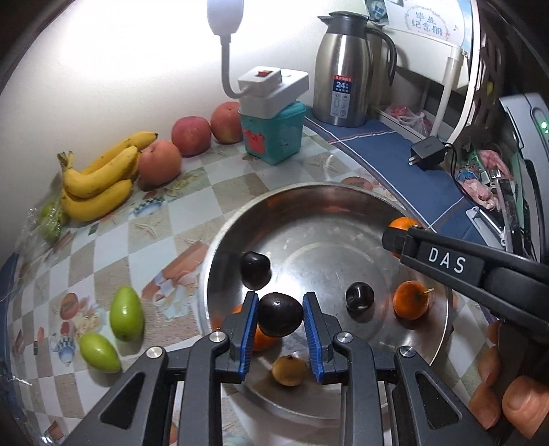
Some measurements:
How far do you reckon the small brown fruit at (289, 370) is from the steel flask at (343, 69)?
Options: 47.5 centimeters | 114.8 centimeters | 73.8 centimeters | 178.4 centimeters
47.5 centimeters
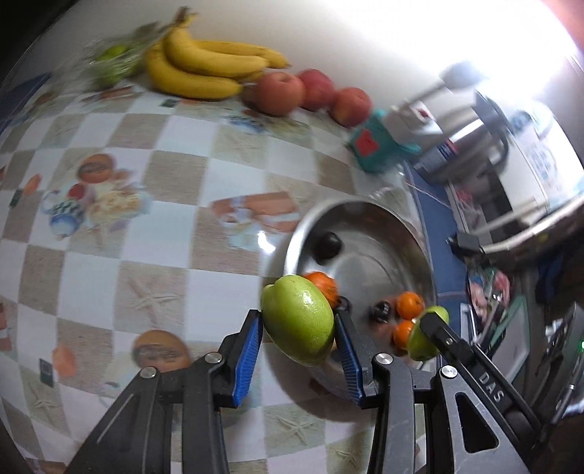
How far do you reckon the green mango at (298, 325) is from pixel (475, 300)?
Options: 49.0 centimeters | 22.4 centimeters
49.0 centimeters
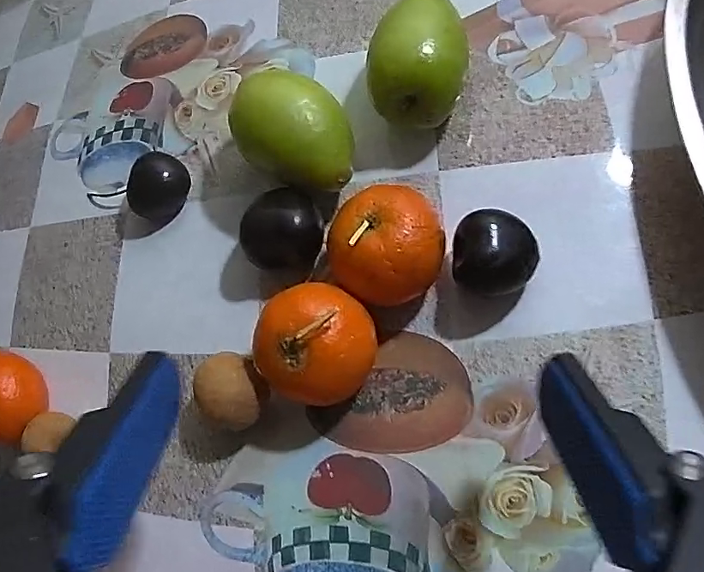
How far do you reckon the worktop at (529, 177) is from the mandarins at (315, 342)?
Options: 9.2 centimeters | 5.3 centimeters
9.2 centimeters
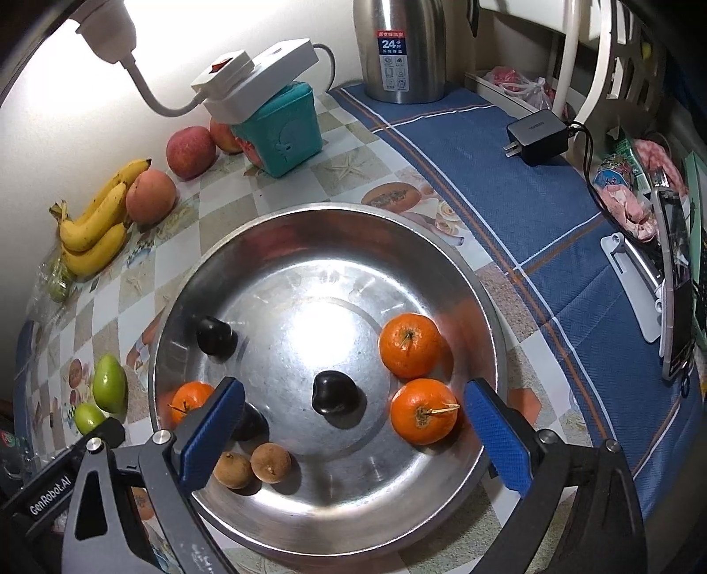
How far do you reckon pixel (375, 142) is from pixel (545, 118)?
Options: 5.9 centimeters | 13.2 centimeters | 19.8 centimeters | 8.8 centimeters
19.8 centimeters
